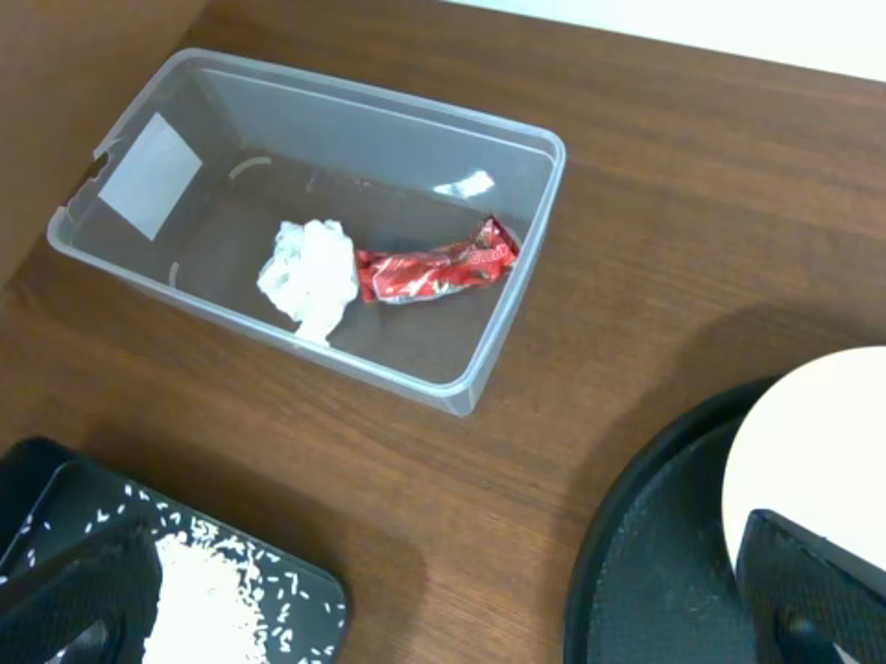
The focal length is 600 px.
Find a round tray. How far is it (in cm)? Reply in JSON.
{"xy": [656, 609], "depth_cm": 35.3}
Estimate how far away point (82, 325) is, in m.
0.49
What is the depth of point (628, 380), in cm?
41.3
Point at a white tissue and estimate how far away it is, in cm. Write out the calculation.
Location: (307, 283)
Opposite edges: (293, 318), (335, 222)
Size in pixels = √((335 − 293)² + (318 − 222)²) = 105 px
Real size ≈ 7.9 cm
Depth = focal length × real size / size in pixels = 600 × 7.9 / 105 = 45.1 cm
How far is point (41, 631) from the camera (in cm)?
6.9
